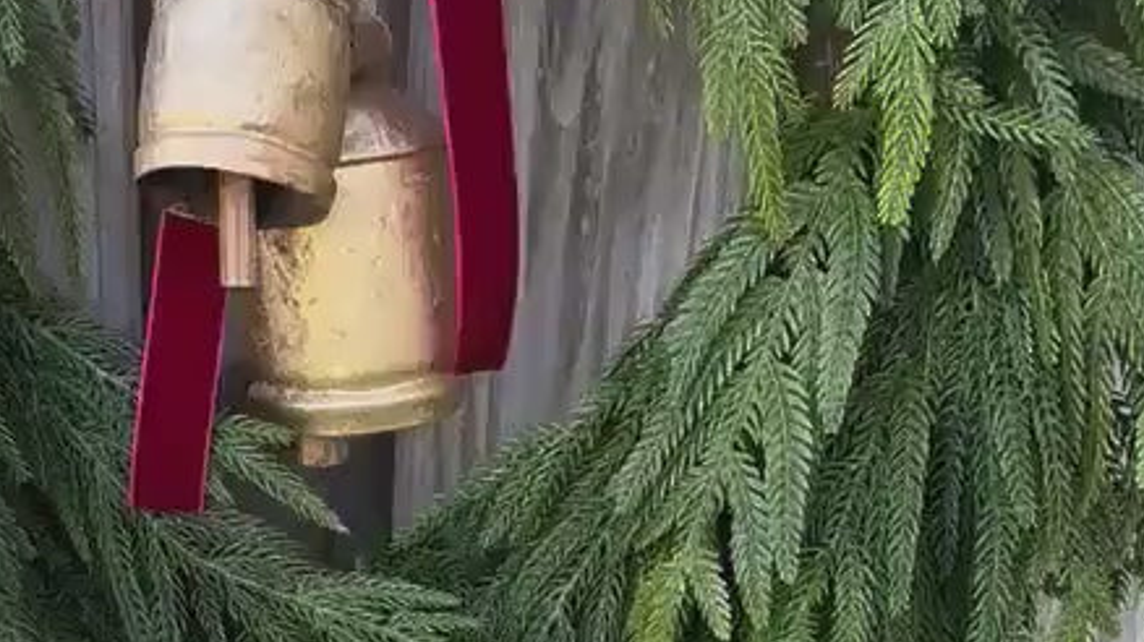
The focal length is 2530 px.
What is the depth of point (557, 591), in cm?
85.0
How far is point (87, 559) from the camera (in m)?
0.858
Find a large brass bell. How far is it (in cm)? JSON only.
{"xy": [364, 285], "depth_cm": 75.3}
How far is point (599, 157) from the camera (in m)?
0.911
